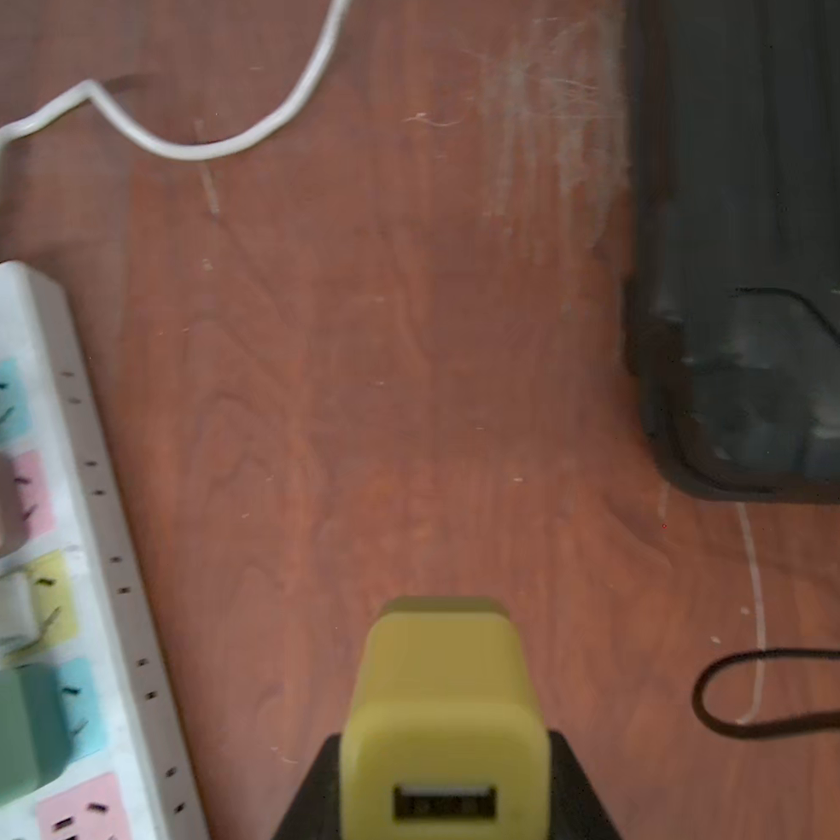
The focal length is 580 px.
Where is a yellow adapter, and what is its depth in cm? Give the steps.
Pixel: (444, 744)
Opposite edges: (340, 781), (549, 781)
Size in pixels = 549 − 340 = 209 px
Physical size ≈ 2.6 cm
Distance from the camera = focal length × physical size / size in pixels = 580 × 2.6 / 209 = 7.2 cm
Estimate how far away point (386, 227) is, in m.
0.27
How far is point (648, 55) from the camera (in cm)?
20.8
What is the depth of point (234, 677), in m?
0.25
